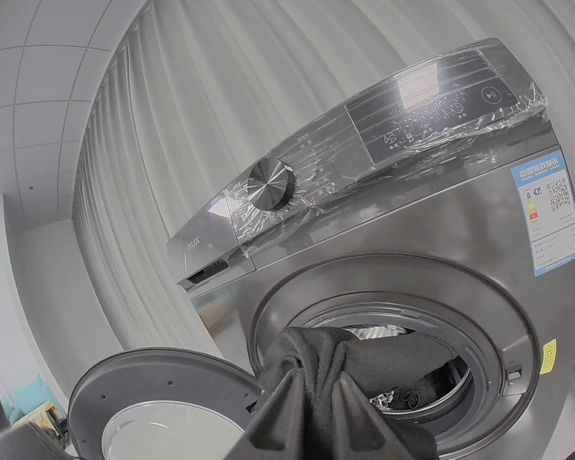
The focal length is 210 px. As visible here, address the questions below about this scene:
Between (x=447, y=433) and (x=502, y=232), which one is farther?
(x=447, y=433)

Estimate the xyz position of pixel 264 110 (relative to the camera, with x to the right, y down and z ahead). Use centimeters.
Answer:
(-9.0, -44.5, 74.3)

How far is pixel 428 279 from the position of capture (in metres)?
0.187

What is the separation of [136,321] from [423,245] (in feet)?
8.135

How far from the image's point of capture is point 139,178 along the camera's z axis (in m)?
1.231

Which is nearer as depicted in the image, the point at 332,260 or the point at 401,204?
the point at 401,204

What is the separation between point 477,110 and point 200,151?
0.974 meters

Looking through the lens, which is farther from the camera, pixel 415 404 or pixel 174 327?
pixel 174 327

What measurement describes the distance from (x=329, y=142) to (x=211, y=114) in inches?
33.70

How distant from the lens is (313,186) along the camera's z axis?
21.9 cm

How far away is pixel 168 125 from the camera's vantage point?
0.996 metres

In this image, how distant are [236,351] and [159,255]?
1.096 m

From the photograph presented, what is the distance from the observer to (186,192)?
3.186 ft

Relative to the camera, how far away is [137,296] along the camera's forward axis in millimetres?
1615

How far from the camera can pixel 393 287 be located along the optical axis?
0.209 meters

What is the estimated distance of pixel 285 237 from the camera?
0.251 m

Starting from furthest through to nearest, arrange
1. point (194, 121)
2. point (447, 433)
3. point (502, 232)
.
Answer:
point (194, 121) → point (447, 433) → point (502, 232)

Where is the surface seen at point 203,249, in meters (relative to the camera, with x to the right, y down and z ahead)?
(-0.135, 0.029, 0.329)

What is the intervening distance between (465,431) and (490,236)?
1.046 ft

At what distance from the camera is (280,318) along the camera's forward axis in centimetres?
29.8

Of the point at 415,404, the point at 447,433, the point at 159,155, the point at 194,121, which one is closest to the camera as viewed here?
the point at 447,433

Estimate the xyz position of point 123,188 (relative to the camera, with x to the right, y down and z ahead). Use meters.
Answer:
(-1.241, -0.343, 1.404)

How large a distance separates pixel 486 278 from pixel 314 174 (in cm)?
20.8
